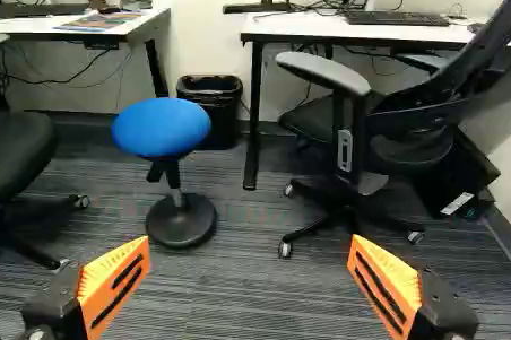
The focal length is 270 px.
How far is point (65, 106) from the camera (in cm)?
191.9
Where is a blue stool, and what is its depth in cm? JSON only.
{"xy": [159, 130], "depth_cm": 82.4}
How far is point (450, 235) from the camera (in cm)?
125.0
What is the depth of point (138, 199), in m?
1.409
